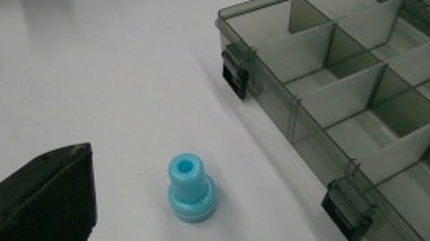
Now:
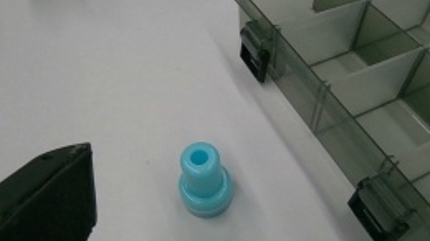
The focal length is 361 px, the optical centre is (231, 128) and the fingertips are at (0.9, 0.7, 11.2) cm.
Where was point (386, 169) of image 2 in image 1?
[350, 170]
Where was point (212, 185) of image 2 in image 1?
[198, 192]
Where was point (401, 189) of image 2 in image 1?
[367, 190]
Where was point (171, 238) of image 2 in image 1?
out of view
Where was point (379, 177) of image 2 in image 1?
[345, 178]
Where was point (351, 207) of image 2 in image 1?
[324, 207]
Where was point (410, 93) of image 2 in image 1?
[378, 104]
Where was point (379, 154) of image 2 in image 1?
[344, 158]
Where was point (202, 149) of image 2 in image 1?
[188, 159]
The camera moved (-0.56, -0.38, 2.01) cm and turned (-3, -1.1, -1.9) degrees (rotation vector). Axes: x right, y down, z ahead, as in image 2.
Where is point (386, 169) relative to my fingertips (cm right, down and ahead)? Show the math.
Match in image 1: (350, 170)
Lens distortion: small
Corrected for the turn = (350, 170) rotated by (3, 1.1, 1.9) degrees = (356, 155)
Parallax in x = 356 - 386 = -30 px
Pixels from centre = 356 - 231 = 125 px
Depth = (focal length × move right - pixels from centre × move ahead) / parallax = (361 × (-0.56) - 125 × 2.01) / (-30) = (-202.16 - 251.25) / (-30) = -453.41 / (-30) = 15.1 cm
Right of the camera = (x - centre x) × depth / focal length = (386 - 231) × 15.1 / 361 = 6.5 cm
Down from the camera = (y - centre y) × depth / focal length = (169 - 128) × 15.1 / 361 = 1.7 cm
From the fingertips = (right, down, depth) - fingertips = (6.5, 1.7, 15.1) - (0.9, 0.7, 11.2) = (5.6, 1.0, 3.9) cm
Would closing now pinch that exact spot? no
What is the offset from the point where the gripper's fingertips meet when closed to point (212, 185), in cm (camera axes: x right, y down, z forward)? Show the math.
Match in image 1: (198, 192)
Lens distortion: small
Corrected for the turn = (198, 192) rotated by (3, 1.1, 1.9) degrees = (203, 172)
Parallax in y = 172 - 185 = -13 px
Pixels from centre = 172 - 128 = 44 px
Depth = (focal length × move down - pixels from centre × move ahead) / parallax = (361 × (-0.38) - 44 × 2.01) / (-13) = (-137.18 - 88.44) / (-13) = -225.62 / (-13) = 17.4 cm
Right of the camera = (x - centre x) × depth / focal length = (212 - 231) × 17.4 / 361 = -0.9 cm
Down from the camera = (y - centre y) × depth / focal length = (185 - 128) × 17.4 / 361 = 2.7 cm
From the fingertips = (right, down, depth) - fingertips = (-0.9, 2.7, 17.4) - (0.9, 0.7, 11.2) = (-1.8, 2.0, 6.2) cm
Would closing now pinch that exact spot? no
